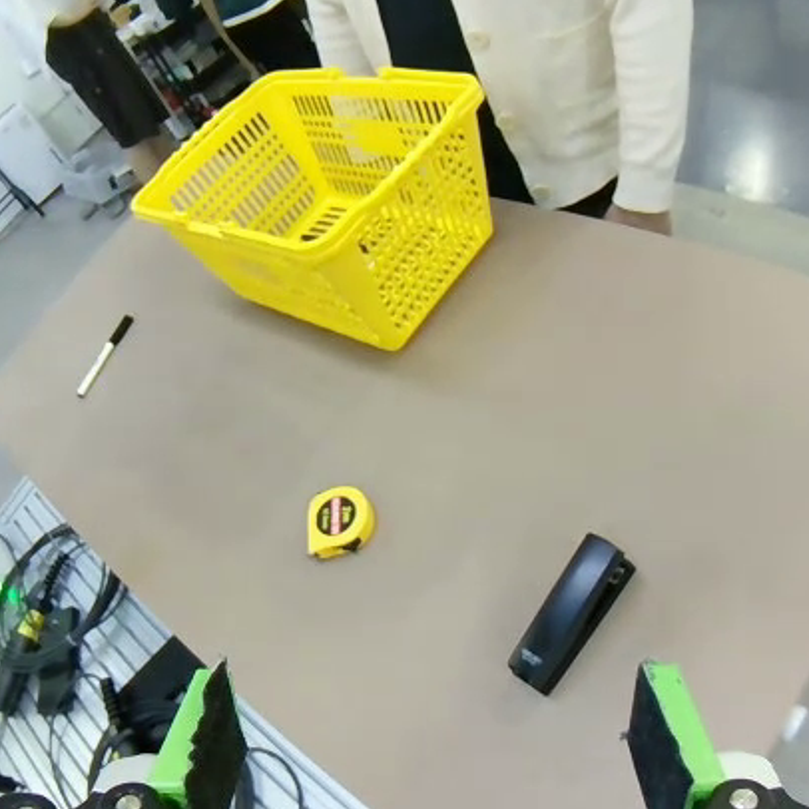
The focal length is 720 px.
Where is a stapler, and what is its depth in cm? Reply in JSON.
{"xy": [570, 612], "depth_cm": 48.7}
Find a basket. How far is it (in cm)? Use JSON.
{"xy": [387, 260], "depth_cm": 63.5}
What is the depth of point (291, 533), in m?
0.665
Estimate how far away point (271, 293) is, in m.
0.765
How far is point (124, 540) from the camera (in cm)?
74.0
